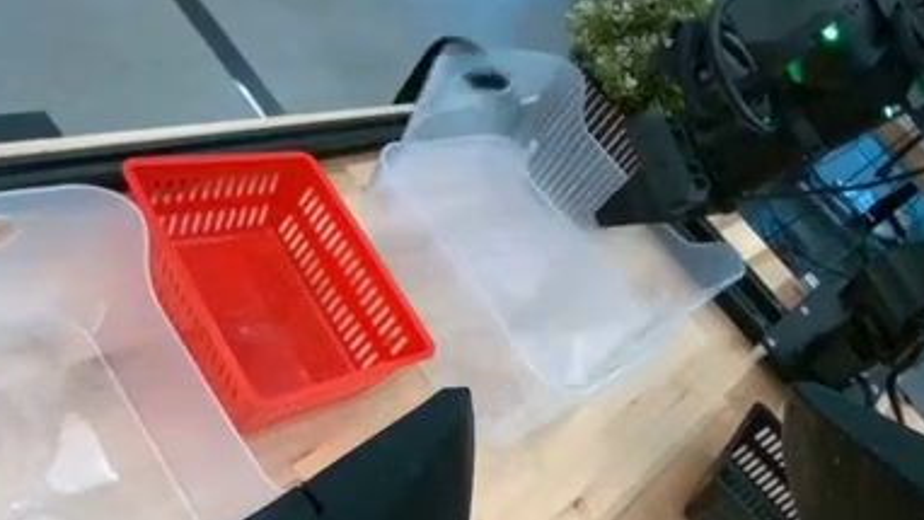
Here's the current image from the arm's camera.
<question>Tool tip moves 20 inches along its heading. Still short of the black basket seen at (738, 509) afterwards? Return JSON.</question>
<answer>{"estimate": false}</answer>
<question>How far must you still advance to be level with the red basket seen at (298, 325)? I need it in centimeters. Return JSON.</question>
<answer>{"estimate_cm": 33.3}</answer>
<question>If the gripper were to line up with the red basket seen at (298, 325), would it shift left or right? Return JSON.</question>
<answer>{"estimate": "left"}</answer>
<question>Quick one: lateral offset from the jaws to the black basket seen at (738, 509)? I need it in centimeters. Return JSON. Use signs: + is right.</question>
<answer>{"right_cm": 11.0}</answer>
